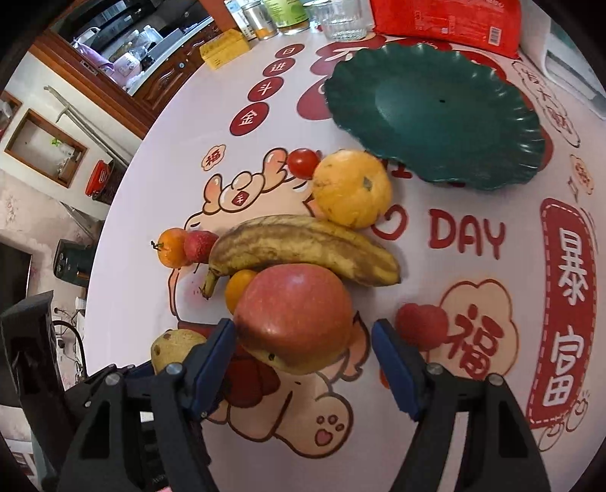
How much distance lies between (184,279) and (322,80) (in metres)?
0.293

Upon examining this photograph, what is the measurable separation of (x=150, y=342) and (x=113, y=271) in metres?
0.157

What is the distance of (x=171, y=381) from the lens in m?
0.066

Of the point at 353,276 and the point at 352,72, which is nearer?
the point at 353,276

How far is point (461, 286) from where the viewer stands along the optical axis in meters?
0.137

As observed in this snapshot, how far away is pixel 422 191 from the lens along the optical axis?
0.162 meters

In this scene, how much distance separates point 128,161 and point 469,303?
5.541 feet

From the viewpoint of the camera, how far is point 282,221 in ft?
0.502

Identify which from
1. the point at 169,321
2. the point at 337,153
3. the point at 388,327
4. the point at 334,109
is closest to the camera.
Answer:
the point at 388,327

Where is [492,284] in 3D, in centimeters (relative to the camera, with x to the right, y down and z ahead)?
(13.9, 1.8, 12.8)

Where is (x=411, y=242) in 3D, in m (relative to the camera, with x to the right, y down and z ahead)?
(0.078, -0.014, 0.156)

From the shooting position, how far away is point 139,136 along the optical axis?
34.04 inches

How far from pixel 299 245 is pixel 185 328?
0.483 ft

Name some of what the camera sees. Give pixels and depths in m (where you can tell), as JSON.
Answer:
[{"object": "green plate", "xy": [435, 113], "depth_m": 0.166}, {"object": "red apple", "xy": [295, 316], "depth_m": 0.111}, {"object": "yellow citrus", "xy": [352, 189], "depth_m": 0.128}, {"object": "cherry tomato", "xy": [302, 162], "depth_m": 0.178}, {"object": "spotted banana", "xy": [303, 248], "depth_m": 0.146}, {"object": "yellow box", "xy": [224, 49]}]

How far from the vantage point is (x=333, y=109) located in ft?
0.582

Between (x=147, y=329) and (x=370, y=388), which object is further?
(x=147, y=329)

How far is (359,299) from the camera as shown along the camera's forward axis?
158mm

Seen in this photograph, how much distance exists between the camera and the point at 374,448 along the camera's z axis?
4.89 inches
